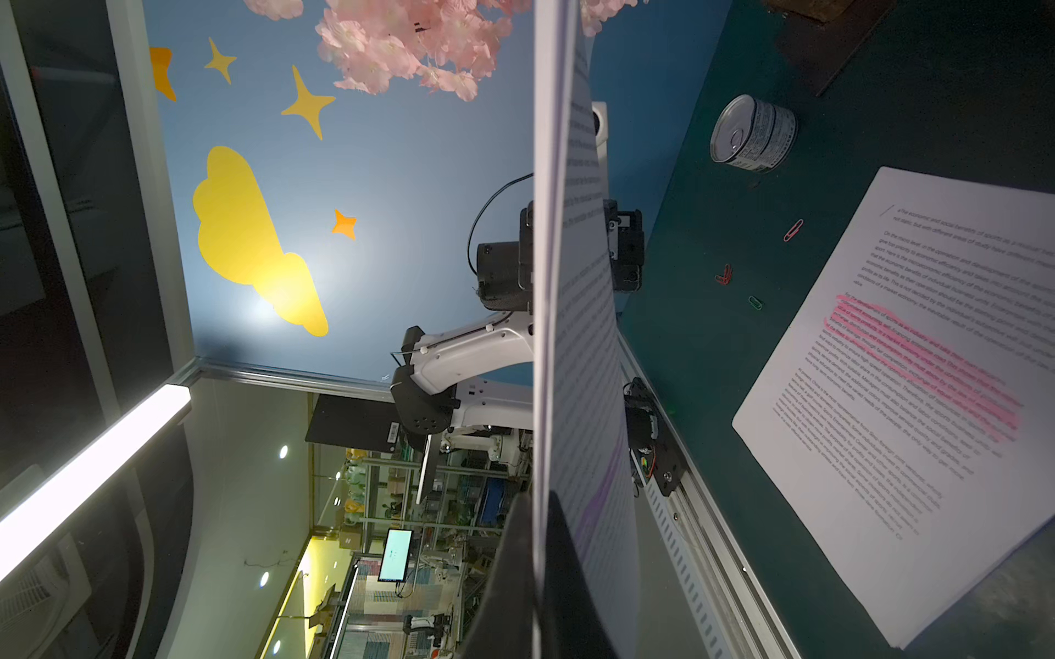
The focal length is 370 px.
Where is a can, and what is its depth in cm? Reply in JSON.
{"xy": [753, 135], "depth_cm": 43.9}
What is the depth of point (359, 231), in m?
0.774
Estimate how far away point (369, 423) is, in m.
1.049
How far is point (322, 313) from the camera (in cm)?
84.6
